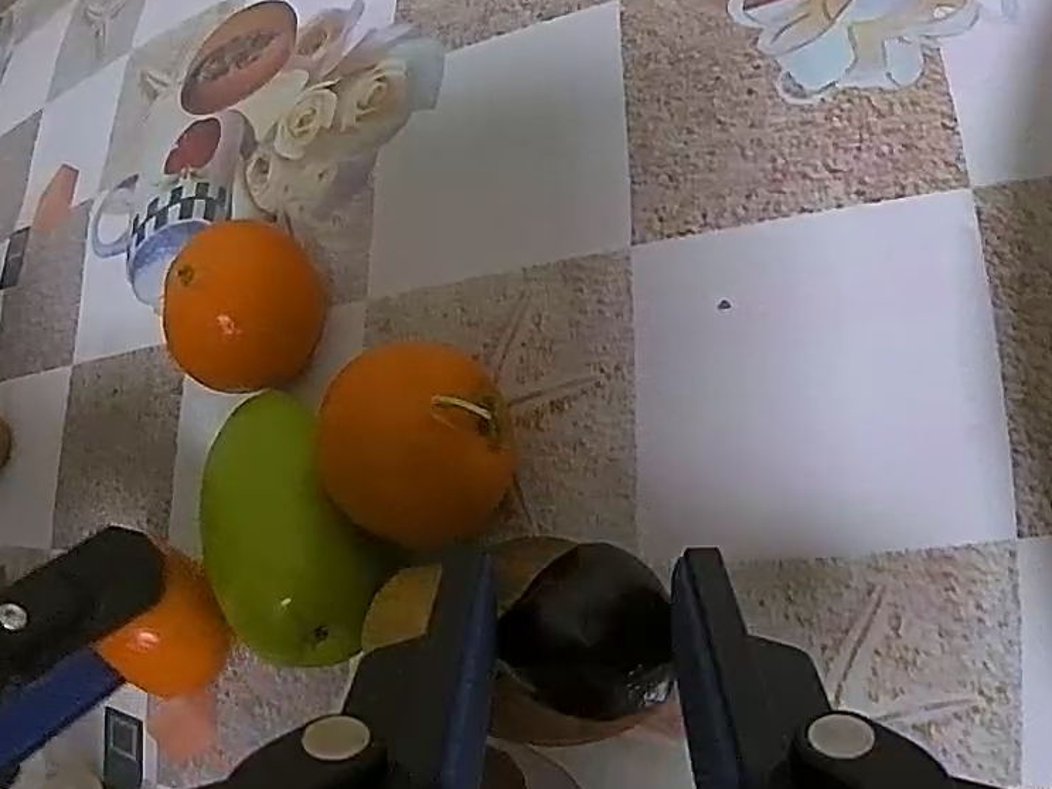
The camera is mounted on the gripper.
If the mango started tipping sideways toward the dark round fruit located at column 586, row 633, which side of the mango, left or right as the camera sees it, would need a brace?
A: right
B: left
A: right
If you trim the photo inward from its left edge, which gets cut off first, the orange located at column 416, row 442 or the dark round fruit located at column 586, row 633?
A: the orange
B: the dark round fruit
A: the orange
A puck slides from the mango horizontally toward the left border of the image. Will it go over the image's central vertical line?
A: no
B: yes
A: no
